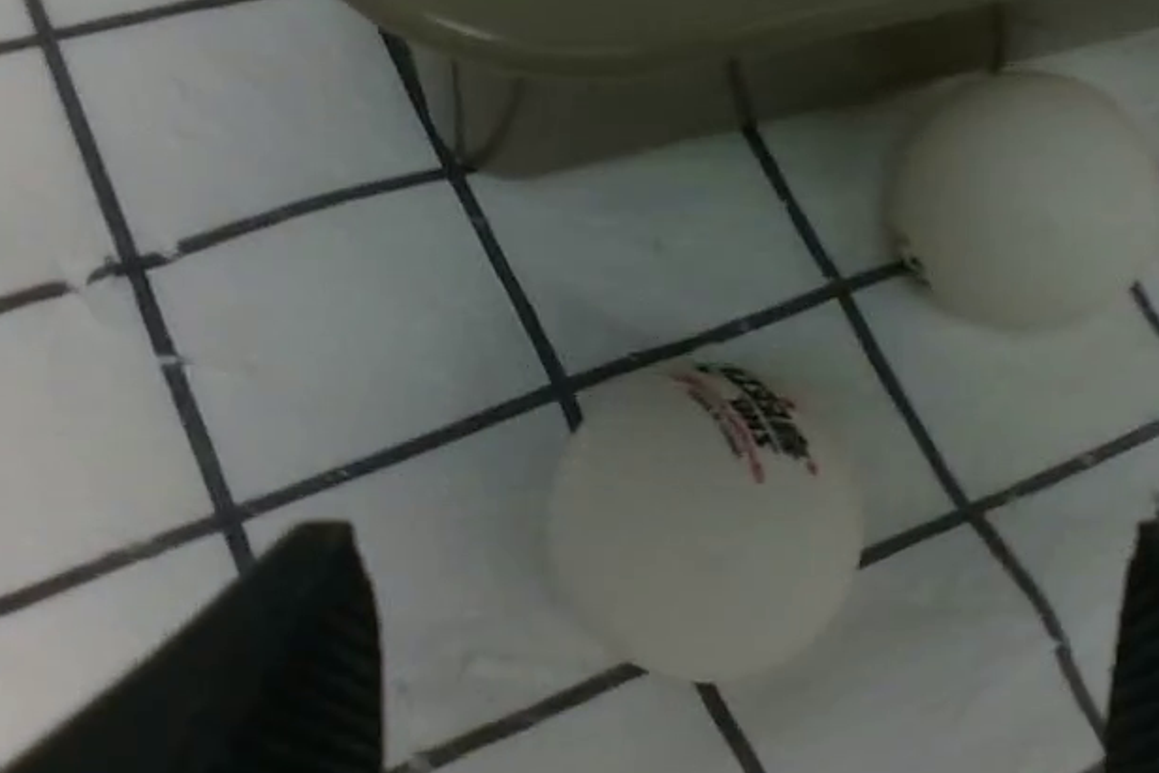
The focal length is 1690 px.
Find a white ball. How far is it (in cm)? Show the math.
Position in the image: (704, 493)
Endpoints: (560, 468), (850, 580)
Apparent size = √((850 − 560)² + (580 − 468)²) = 311 px
Real size ≈ 4.1 cm
Depth = focal length × real size ÷ apparent size = 1690 × 4.1 ÷ 311 = 22.3 cm
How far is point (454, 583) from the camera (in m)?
0.24
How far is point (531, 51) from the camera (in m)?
0.18
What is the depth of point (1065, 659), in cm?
25.4
